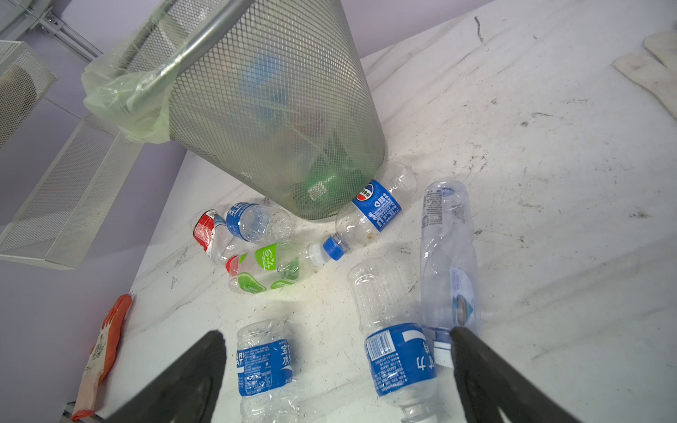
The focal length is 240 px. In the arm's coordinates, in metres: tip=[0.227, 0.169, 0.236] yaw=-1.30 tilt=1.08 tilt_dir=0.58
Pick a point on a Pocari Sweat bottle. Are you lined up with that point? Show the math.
Pocari Sweat bottle: at (398, 353)
Going straight down, the gripper lands at: (423, 346)
Offset right in the picture ≈ -0.021 m
Offset up in the picture ≈ -0.005 m
Picture right, in the arm's axes = (cos(yaw), sin(yaw)) = (cos(-1.30), sin(-1.30)) = (0.267, -0.964)
Picture up, in the arm's axes = (-sin(yaw), cos(yaw)) = (0.964, 0.267)
Move = offset right × picture right + offset up × picture up = -0.021 × (0.267, -0.964) + (-0.005) × (0.964, 0.267) = (-0.010, 0.019) m
New position = tip + move = (0.227, 0.169) + (-0.010, 0.019) = (0.217, 0.188) m
Length of the move = √((-0.010)² + 0.019²) = 0.021 m
Lined up (within 0.02 m)? 0.021 ≥ 0.02, so no
